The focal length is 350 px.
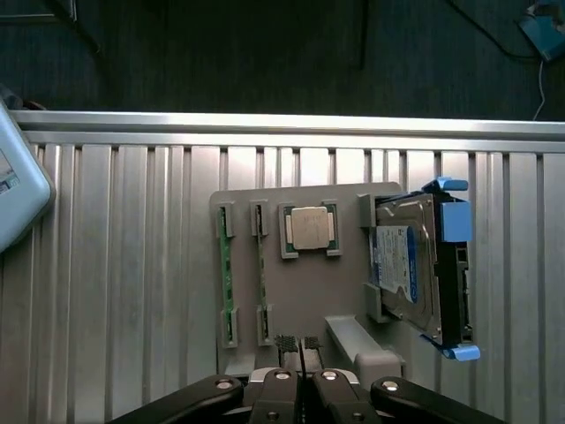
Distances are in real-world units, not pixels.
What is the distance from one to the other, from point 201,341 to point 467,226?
0.934ft

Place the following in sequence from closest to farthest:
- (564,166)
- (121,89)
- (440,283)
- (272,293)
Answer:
1. (440,283)
2. (272,293)
3. (564,166)
4. (121,89)

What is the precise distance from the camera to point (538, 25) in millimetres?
1301

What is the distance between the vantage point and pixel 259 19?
1.245m

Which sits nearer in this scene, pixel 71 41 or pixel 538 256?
pixel 538 256

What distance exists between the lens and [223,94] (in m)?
1.219

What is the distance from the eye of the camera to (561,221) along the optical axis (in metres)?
0.393

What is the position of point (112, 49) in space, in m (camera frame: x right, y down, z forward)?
(-0.596, -0.589, 1.213)

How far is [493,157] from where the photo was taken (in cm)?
39.3

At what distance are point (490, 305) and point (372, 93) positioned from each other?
1.021m

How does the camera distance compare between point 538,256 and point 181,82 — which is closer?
point 538,256

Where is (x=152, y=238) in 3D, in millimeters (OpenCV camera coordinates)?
(-141, 25, 378)

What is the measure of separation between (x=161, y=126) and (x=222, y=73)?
937 mm

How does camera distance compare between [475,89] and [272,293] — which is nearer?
[272,293]

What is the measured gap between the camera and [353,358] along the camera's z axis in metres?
0.259

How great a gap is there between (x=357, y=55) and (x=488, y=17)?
53.3 cm

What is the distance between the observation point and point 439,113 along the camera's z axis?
1.256 metres

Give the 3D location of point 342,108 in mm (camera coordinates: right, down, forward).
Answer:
(218, -385, 1238)

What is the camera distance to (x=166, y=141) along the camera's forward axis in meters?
0.381

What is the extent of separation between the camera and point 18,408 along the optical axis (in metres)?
0.365

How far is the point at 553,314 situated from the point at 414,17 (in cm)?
124.0

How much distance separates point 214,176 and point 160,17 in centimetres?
113.7

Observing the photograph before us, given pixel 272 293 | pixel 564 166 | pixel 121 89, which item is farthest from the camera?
pixel 121 89
